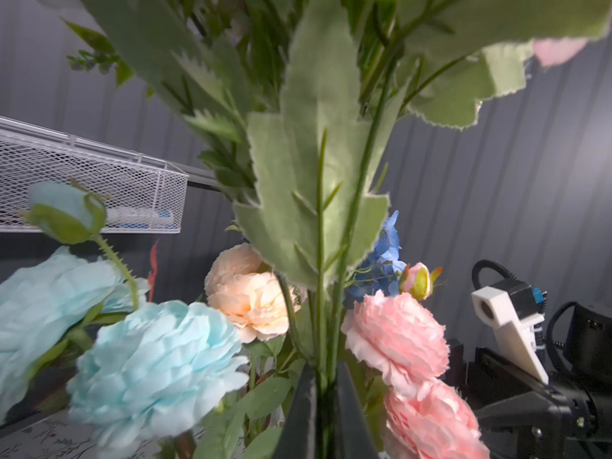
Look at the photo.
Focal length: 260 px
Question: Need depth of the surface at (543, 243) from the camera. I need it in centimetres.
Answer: 52.7 cm.

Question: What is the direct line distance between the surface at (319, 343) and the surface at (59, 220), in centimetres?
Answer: 15.4 cm.

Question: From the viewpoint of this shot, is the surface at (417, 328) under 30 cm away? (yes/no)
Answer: Yes.

